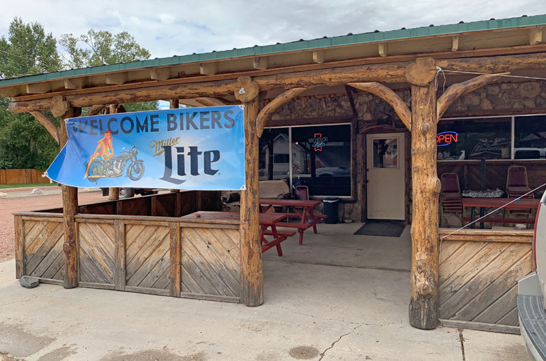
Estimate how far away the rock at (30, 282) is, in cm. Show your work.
Edges: (19, 279), (39, 284)
True span ≈ 27.6 cm
Apparent span = √((39 - 19)² + (284 - 279)²) = 21 px
Focal length ≈ 400 px
Distance = focal length × true span / apparent span = 400 × 27.6 / 21 = 525.7 cm
